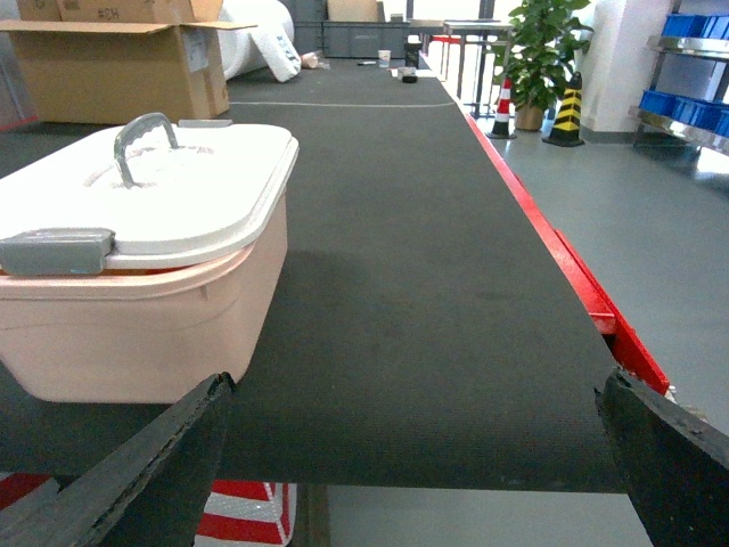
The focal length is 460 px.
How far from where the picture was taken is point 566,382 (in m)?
0.416

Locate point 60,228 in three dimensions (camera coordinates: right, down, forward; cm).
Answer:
(-20.5, -3.6, 29.8)

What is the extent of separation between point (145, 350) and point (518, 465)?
313 mm

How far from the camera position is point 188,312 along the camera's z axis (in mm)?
313

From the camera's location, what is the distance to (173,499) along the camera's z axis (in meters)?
0.080

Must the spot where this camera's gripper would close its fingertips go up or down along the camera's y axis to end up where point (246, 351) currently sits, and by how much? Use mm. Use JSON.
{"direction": "down", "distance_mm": 36}

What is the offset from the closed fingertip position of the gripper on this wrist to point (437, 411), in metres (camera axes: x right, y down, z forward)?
(0.048, 0.088, 0.293)

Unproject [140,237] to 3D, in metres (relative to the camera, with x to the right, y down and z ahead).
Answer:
(-0.149, -0.030, 0.291)

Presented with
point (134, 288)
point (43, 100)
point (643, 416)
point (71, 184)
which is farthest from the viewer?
point (43, 100)

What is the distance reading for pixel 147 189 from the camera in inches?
14.31

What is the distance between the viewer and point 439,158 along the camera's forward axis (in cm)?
101.3

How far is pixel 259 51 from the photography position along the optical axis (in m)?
2.042

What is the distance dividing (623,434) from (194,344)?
30.2 cm

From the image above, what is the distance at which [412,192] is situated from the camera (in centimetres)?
84.0

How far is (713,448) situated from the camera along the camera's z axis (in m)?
0.072

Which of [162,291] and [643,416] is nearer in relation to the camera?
[643,416]

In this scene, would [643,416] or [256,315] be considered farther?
[256,315]

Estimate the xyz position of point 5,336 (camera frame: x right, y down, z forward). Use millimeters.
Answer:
(-260, 38, 321)

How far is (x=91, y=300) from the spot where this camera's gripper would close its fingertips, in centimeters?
27.5

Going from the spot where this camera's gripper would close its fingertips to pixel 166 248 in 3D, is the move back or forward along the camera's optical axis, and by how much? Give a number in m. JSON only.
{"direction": "forward", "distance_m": 0.190}

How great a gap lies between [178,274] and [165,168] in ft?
0.561

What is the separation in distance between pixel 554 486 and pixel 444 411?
0.365ft

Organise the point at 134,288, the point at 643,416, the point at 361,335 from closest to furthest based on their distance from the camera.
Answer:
1. the point at 643,416
2. the point at 134,288
3. the point at 361,335

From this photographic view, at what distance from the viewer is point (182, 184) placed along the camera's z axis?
37.5 cm

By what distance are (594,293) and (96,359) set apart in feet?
1.712

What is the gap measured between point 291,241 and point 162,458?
1.956 feet
